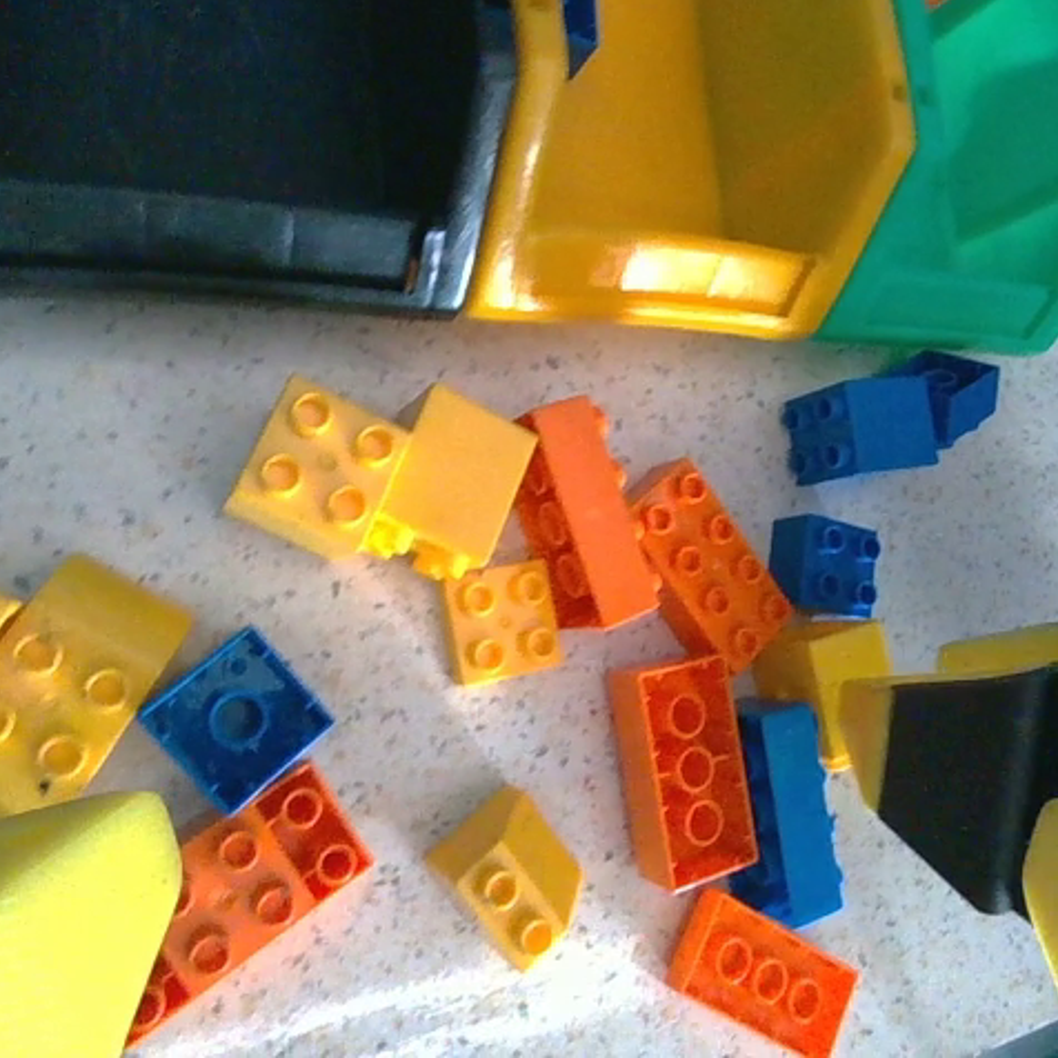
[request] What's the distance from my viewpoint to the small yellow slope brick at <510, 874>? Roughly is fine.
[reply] 22 centimetres
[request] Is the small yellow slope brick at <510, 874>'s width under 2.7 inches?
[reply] yep
